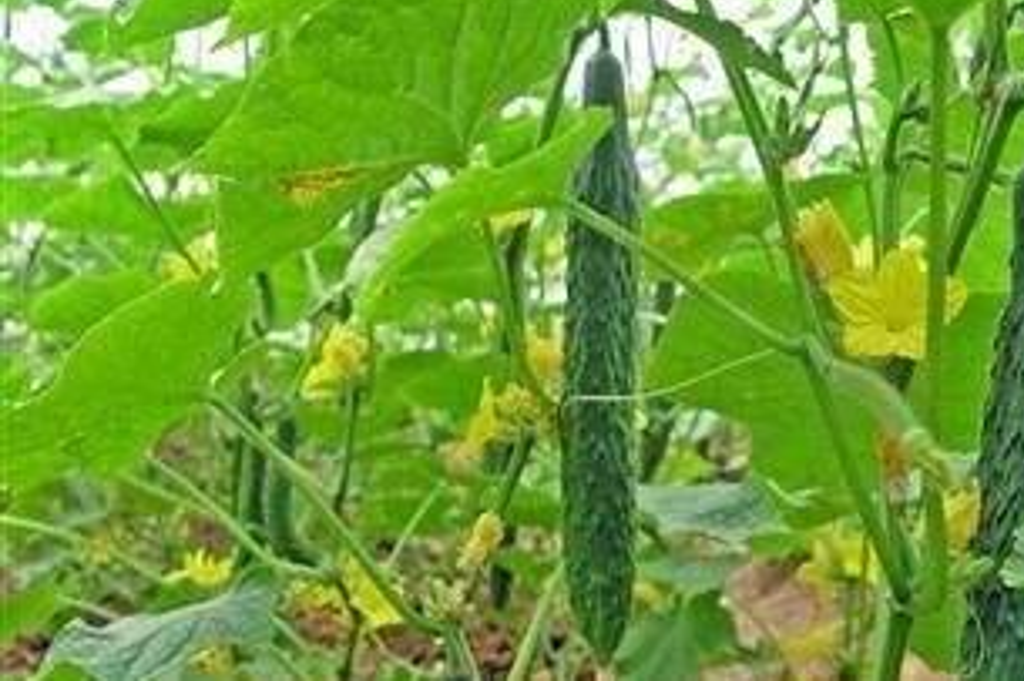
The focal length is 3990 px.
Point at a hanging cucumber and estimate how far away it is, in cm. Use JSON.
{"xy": [599, 377], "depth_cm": 180.6}
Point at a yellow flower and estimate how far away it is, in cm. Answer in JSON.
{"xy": [891, 306], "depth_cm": 171.5}
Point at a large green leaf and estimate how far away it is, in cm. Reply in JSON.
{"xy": [401, 72], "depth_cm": 168.0}
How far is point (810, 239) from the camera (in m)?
1.756
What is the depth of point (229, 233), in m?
1.738
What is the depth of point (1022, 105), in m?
1.692
